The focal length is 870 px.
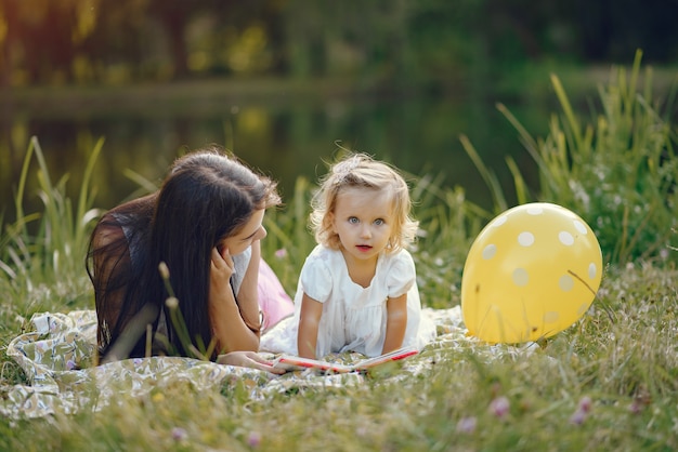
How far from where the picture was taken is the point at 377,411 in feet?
6.42

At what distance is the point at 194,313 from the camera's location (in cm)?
243

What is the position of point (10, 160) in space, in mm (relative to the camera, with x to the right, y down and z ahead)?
(-3805, -758, 10055)

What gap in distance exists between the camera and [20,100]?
722 inches

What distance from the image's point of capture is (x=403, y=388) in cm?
204

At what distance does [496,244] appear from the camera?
8.34 feet

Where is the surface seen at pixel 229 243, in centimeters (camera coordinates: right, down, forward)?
(-31, 5, 248)

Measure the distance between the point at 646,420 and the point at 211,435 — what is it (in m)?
0.94

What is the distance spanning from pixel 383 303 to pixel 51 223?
1.98m

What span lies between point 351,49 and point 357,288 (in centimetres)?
1974

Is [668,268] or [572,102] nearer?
[668,268]

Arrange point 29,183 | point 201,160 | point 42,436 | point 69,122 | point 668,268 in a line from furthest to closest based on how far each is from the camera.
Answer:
point 69,122
point 29,183
point 668,268
point 201,160
point 42,436

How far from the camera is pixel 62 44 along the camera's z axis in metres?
19.6

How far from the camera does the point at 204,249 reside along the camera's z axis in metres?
2.40

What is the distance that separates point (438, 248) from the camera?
14.1 ft

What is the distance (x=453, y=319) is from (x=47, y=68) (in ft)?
62.1

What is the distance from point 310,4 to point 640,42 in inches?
299

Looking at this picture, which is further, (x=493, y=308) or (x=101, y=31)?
(x=101, y=31)

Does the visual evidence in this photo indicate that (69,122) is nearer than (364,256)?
No

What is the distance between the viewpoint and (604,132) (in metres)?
4.16

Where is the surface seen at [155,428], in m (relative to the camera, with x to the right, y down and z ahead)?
(-0.40, 0.44, 1.88)

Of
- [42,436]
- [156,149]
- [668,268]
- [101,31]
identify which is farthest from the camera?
[101,31]

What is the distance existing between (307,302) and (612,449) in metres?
1.09
